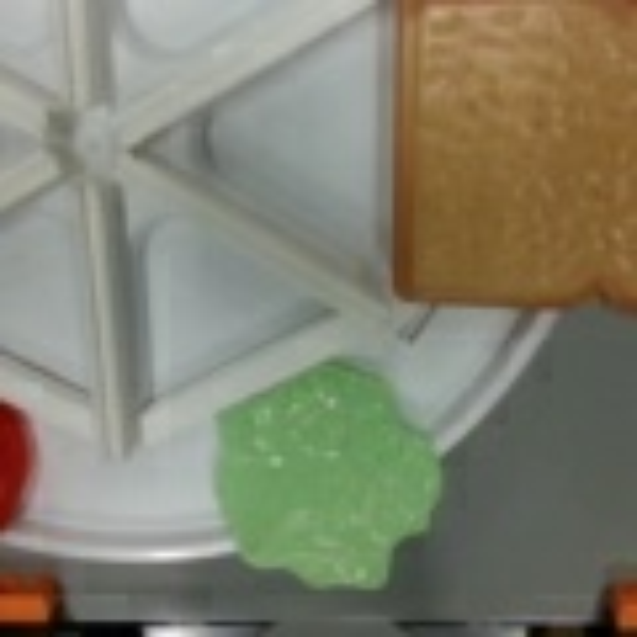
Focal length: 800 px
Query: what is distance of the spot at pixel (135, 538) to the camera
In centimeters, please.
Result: 26.8 centimeters
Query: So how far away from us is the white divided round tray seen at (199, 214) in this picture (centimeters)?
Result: 20.9 centimeters
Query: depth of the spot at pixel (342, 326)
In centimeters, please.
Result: 23.3 centimeters
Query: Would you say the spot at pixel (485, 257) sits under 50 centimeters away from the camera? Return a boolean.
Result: true
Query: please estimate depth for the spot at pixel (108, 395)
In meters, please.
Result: 0.230 meters
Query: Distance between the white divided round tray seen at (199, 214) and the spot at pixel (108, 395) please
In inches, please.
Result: 2.4 inches
